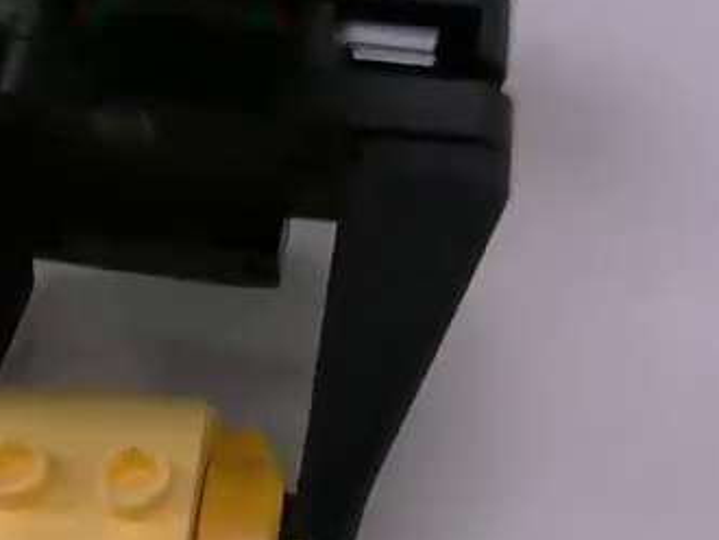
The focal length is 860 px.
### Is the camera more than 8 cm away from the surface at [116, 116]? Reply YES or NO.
YES.

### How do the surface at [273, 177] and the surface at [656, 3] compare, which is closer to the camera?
The surface at [273, 177].

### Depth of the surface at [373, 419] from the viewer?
Roughly 11.4 cm.

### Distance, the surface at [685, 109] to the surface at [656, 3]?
Roughly 6.3 cm.

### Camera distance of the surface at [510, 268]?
Roughly 20.9 cm.

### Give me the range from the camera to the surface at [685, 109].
Roughly 26.2 cm.

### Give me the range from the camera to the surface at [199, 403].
Roughly 12.5 cm.

